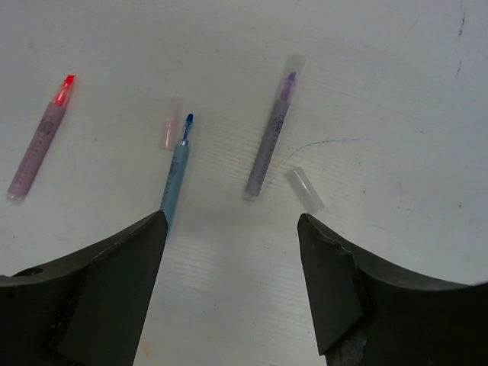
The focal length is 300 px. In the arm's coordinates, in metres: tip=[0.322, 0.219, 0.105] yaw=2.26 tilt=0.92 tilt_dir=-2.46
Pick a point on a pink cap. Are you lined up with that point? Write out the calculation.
Pink cap: at (171, 129)
Spot straight below the gripper: (234, 211)
Gap right in the picture: about -0.050 m
Gap up in the picture: about 0.064 m
Picture right, in the arm's axes = (cos(yaw), sin(yaw)) = (cos(2.26), sin(2.26)) = (-0.636, 0.772)
Picture up, in the arm's axes = (-sin(yaw), cos(yaw)) = (-0.772, -0.636)
Move = gap right * picture right + gap up * picture up = -0.050 * (-0.636, 0.772) + 0.064 * (-0.772, -0.636) = (-0.018, -0.079) m
Goal = tip + move = (0.322, 0.219) + (-0.018, -0.079) = (0.304, 0.140) m
Length of the move = sqrt((-0.018)^2 + (-0.079)^2) = 0.081 m
Lined up (within 0.02 m)? 0.081 >= 0.02, so no
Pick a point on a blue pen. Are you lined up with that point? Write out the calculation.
Blue pen: at (181, 150)
Spot straight below the gripper: (234, 211)
Gap right in the picture: about -0.040 m
Gap up in the picture: about 0.047 m
Picture right, in the arm's axes = (cos(yaw), sin(yaw)) = (cos(2.26), sin(2.26)) = (-0.636, 0.772)
Picture up, in the arm's axes = (-sin(yaw), cos(yaw)) = (-0.772, -0.636)
Move = gap right * picture right + gap up * picture up = -0.040 * (-0.636, 0.772) + 0.047 * (-0.772, -0.636) = (-0.011, -0.061) m
Goal = tip + move = (0.322, 0.219) + (-0.011, -0.061) = (0.311, 0.158) m
Length of the move = sqrt((-0.011)^2 + (-0.061)^2) = 0.062 m
Lined up (within 0.02 m)? 0.062 >= 0.02, so no
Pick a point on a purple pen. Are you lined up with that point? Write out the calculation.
Purple pen: at (295, 61)
Spot straight below the gripper: (234, 211)
Gap right in the picture: about 0.048 m
Gap up in the picture: about 0.121 m
Picture right, in the arm's axes = (cos(yaw), sin(yaw)) = (cos(2.26), sin(2.26)) = (-0.636, 0.772)
Picture up, in the arm's axes = (-sin(yaw), cos(yaw)) = (-0.772, -0.636)
Move = gap right * picture right + gap up * picture up = 0.048 * (-0.636, 0.772) + 0.121 * (-0.772, -0.636) = (-0.124, -0.040) m
Goal = tip + move = (0.322, 0.219) + (-0.124, -0.040) = (0.198, 0.179) m
Length of the move = sqrt((-0.124)^2 + (-0.040)^2) = 0.130 m
Lined up (within 0.02 m)? 0.130 >= 0.02, so no
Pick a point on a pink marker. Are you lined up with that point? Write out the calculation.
Pink marker: at (46, 130)
Spot straight below the gripper: (234, 211)
Gap right in the picture: about -0.143 m
Gap up in the picture: about 0.061 m
Picture right, in the arm's axes = (cos(yaw), sin(yaw)) = (cos(2.26), sin(2.26)) = (-0.636, 0.772)
Picture up, in the arm's axes = (-sin(yaw), cos(yaw)) = (-0.772, -0.636)
Move = gap right * picture right + gap up * picture up = -0.143 * (-0.636, 0.772) + 0.061 * (-0.772, -0.636) = (0.044, -0.149) m
Goal = tip + move = (0.322, 0.219) + (0.044, -0.149) = (0.366, 0.070) m
Length of the move = sqrt(0.044^2 + (-0.149)^2) = 0.155 m
Lined up (within 0.02 m)? 0.155 >= 0.02, so no
